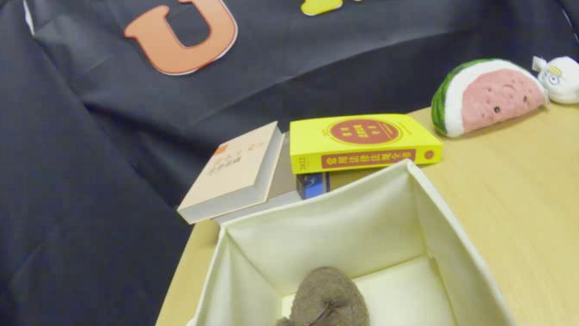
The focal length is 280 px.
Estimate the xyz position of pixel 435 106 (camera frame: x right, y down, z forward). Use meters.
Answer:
(0.305, -0.151, 0.520)

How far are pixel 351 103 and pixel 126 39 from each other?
2.429 feet

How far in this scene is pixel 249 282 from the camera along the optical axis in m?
0.258

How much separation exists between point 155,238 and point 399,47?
3.370ft

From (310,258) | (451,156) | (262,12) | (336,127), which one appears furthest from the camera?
(262,12)

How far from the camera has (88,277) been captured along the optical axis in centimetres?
58.1

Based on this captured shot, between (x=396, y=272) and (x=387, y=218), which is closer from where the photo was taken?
(x=387, y=218)

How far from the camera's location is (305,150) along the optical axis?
467mm

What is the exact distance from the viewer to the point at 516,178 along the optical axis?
1.079 feet

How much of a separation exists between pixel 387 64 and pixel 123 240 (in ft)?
3.262

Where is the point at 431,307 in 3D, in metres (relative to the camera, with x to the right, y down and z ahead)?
(0.148, 0.159, 0.216)

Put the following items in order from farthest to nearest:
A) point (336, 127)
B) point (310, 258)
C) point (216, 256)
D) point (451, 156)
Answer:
point (336, 127)
point (451, 156)
point (310, 258)
point (216, 256)

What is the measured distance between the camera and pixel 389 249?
27.2 centimetres

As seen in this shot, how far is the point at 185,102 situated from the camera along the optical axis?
2.587ft

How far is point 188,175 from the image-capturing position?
909 millimetres

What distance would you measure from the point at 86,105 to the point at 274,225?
865 millimetres

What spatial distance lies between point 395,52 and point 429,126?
28.4 centimetres

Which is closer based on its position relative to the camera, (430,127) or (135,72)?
(430,127)

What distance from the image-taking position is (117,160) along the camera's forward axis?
784 mm

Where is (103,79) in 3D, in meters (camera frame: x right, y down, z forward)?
(-0.590, -0.346, 0.710)

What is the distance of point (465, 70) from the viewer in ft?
1.516

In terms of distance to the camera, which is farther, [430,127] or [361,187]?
[430,127]

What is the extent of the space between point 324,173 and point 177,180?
0.617 m
